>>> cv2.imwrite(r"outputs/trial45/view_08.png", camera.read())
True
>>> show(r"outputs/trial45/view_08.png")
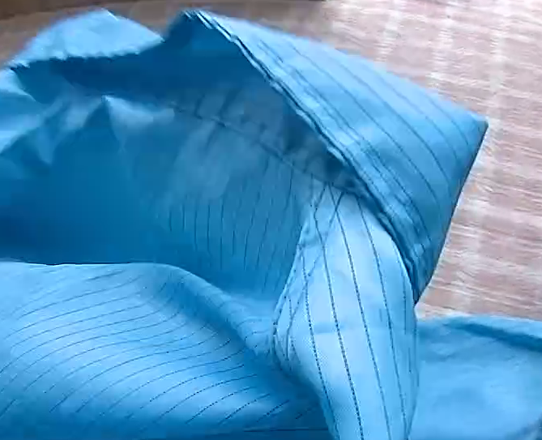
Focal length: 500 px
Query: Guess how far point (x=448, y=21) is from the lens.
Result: It's about 39.5 centimetres away.
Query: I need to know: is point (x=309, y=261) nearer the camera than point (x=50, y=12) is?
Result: Yes.
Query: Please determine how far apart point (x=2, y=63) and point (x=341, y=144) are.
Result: That's roughly 59.4 centimetres.
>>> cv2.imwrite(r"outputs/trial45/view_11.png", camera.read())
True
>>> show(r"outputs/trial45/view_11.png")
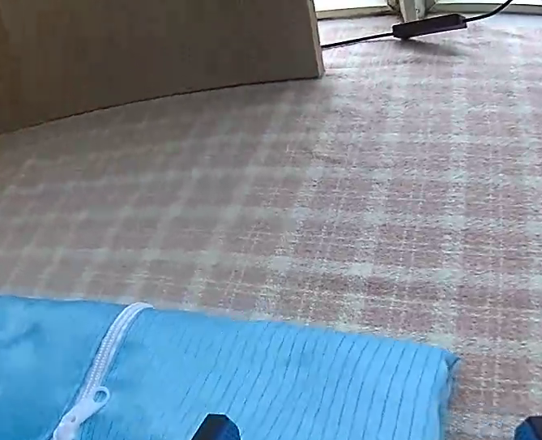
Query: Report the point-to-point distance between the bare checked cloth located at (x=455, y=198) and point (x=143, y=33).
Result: My estimate is 34.9 centimetres.
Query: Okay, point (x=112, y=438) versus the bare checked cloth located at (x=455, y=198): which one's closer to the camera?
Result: I'd say point (x=112, y=438).
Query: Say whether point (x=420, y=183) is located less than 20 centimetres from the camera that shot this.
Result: No.
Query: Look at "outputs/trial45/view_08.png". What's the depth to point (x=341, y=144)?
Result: It's 11.7 centimetres away.
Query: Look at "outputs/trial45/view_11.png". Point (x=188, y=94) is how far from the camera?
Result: Point (x=188, y=94) sits about 47.1 centimetres away.
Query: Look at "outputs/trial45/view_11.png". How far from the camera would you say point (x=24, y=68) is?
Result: It's about 52.5 centimetres away.
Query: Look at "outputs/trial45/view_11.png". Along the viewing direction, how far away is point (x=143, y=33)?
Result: I'd say 46.2 centimetres.
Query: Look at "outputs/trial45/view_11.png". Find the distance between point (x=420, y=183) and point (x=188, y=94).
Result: Somewhere around 26.9 centimetres.
